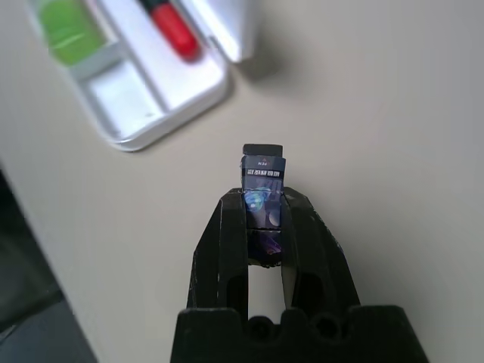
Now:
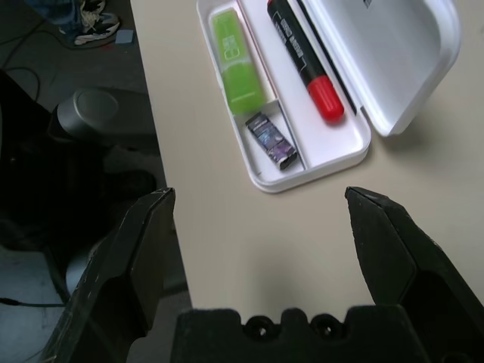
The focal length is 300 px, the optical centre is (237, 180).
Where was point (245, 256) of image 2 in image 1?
[120, 227]
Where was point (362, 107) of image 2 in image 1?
[211, 34]
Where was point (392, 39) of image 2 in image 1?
out of view
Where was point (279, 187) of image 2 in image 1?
[141, 143]
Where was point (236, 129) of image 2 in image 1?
[74, 85]
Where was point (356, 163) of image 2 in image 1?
[219, 99]
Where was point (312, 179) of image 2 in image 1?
[177, 125]
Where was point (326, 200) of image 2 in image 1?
[195, 145]
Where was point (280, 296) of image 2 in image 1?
[167, 258]
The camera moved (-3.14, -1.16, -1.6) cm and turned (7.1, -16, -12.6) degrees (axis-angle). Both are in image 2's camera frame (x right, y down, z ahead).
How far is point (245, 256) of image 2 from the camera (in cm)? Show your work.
In image 1: (120, 227)
Lens distortion: small
Without the rotation = (120, 227) rotated by (-7.1, 16, 12.6) degrees = (196, 244)
Shift in x = 196 - 245 = -49 px
Pixels from centre = 196 - 237 = -41 px
Depth = (focal length * move right - pixels from centre * move ahead) / shift = (300 * (-3.14) - (-41) * (-1.6)) / (-49) = (-942 - 65.6) / (-49) = -1007.6 / (-49) = 20.6 cm
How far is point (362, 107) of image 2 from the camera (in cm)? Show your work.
In image 1: (211, 34)
Lens distortion: small
Without the rotation = (211, 34) rotated by (-7.1, 16, 12.6) degrees = (322, 81)
Shift in x = 322 - 362 = -40 px
Pixels from centre = 322 - 237 = 85 px
Depth = (focal length * move right - pixels from centre * move ahead) / shift = (300 * (-3.14) - 85 * (-1.6)) / (-40) = (-942 - (-136)) / (-40) = -806 / (-40) = 20.1 cm
